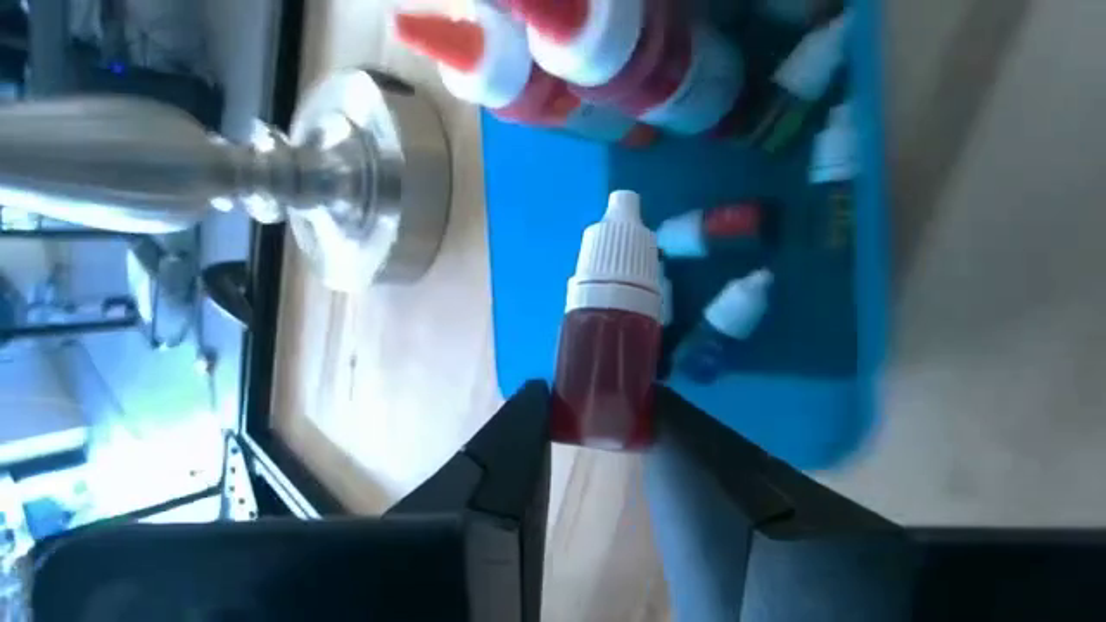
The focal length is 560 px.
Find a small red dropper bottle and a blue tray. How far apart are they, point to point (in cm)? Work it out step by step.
Small red dropper bottle: pixel (609, 337), depth ~ 9.6 cm
Blue tray: pixel (852, 265), depth ~ 18.9 cm
Gap in the image plane ~ 9.4 cm
Depth gap = 18.9 - 9.6 = 9.3 cm
Straight-line distance = sqrt(gap in the image plane**2 + depth gap**2) = sqrt(9.4**2 + 9.3**2) = 13.2 cm
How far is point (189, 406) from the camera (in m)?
2.889
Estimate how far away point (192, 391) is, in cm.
283.4
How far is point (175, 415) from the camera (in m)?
3.032
